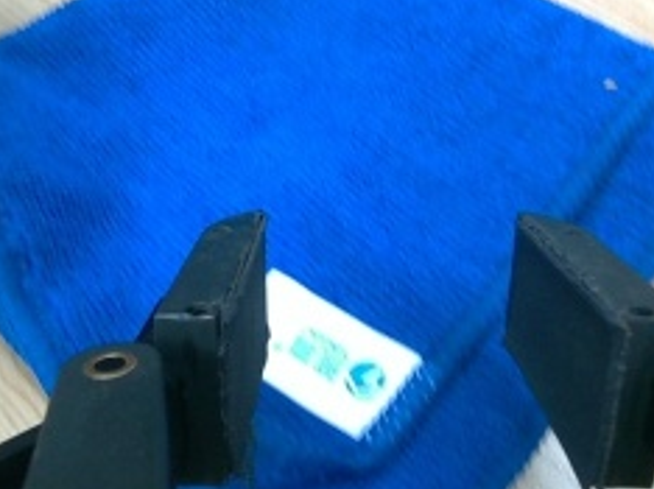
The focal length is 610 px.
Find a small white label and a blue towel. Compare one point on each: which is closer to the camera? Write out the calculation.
Small white label: pixel (339, 367), depth ≈ 11.9 cm
Blue towel: pixel (303, 74), depth ≈ 15.8 cm
Compare the depths: 11.9 < 15.8
Closer: small white label
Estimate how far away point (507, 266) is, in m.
0.13
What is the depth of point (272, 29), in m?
0.16
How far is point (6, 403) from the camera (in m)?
0.13
